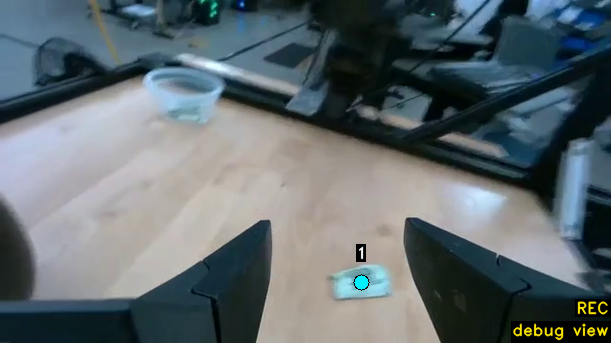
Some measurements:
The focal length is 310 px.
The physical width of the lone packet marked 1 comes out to 1.2 inches.
